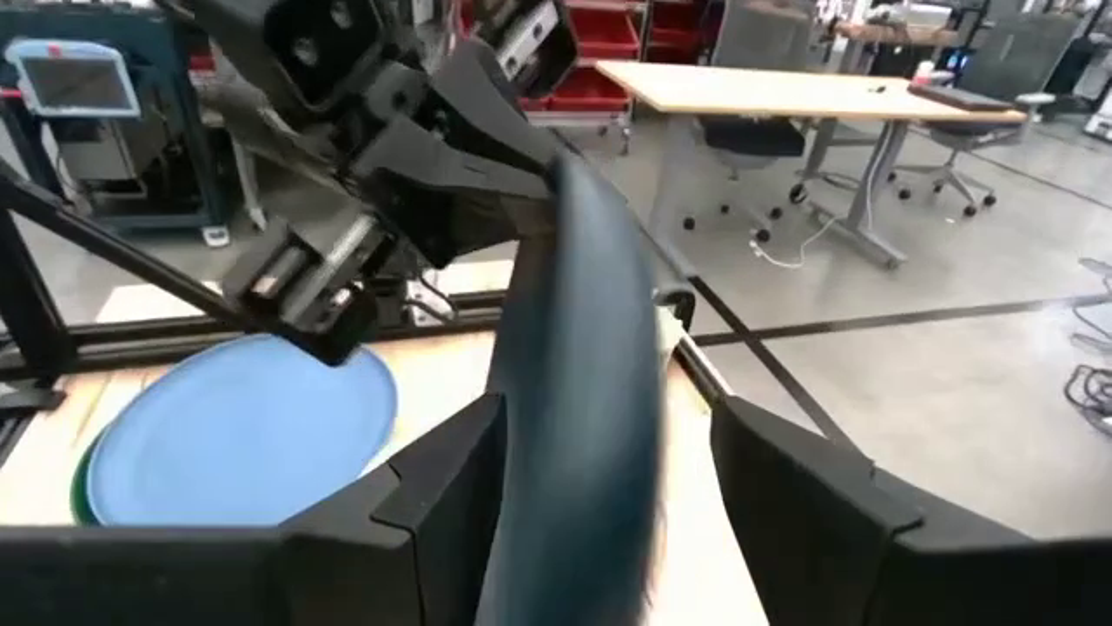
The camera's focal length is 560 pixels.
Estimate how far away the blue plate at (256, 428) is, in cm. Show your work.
Physical size ≈ 25.8 cm
Edges: (106, 430), (390, 430)
Size in the image = 390 − 106 = 284 px
Depth = focal length × physical size / size in the image = 560 × 25.8 / 284 = 50.9 cm
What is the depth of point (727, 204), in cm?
328.6
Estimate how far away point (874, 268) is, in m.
2.873
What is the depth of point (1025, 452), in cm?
184.6
